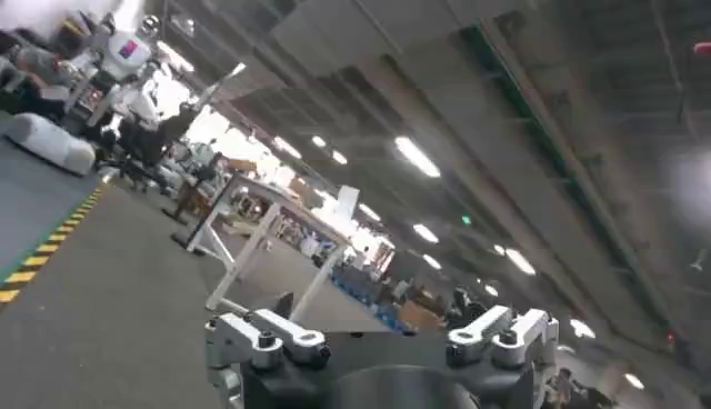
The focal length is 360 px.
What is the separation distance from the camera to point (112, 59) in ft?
10.056

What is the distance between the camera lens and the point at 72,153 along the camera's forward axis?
115.17 inches

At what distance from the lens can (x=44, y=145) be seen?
9.151 feet

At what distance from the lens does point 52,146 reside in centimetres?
282.2
